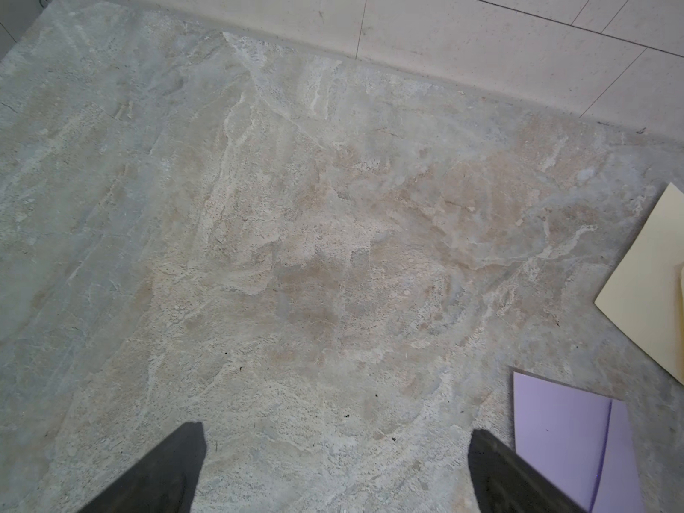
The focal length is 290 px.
- Checking: how far is the point at (293, 427) from the point at (664, 410)?
[A] 13.8 centimetres
[B] 8.8 centimetres
[C] 33.3 centimetres
[D] 21.4 centimetres
- C
- Checking: how far is the point at (293, 427) from my camera right now?
[A] 20.9 centimetres
[B] 3.5 centimetres
[C] 6.3 centimetres
[D] 11.5 centimetres
- A
- At what distance from the camera does the point at (266, 440) appear?
[A] 20.4 centimetres
[B] 10.2 centimetres
- A
- Which lies at a shorter distance from the camera: the point at (456, 478) or the point at (535, 42)?
[A] the point at (456, 478)
[B] the point at (535, 42)
- A
- camera to the point at (664, 410) distance pls
[A] 25.9 centimetres
[B] 46.1 centimetres
[C] 14.5 centimetres
- A
